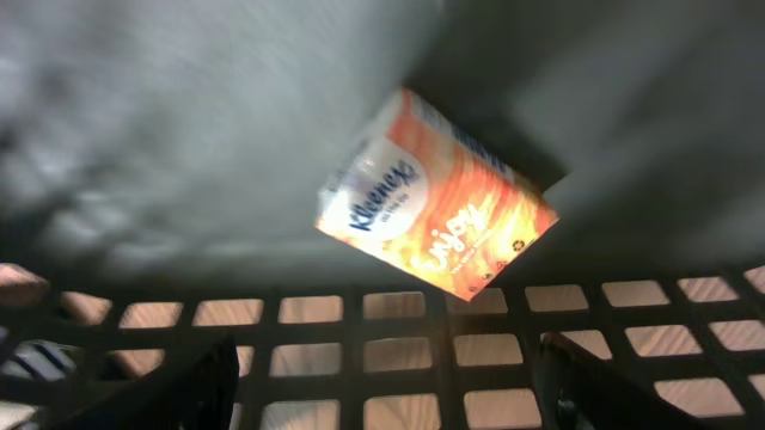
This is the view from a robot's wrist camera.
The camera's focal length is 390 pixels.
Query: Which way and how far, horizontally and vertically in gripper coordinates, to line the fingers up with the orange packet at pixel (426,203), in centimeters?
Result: right by 1.3 cm, then up by 2.4 cm
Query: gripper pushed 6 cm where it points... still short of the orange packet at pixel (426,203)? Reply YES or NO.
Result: NO
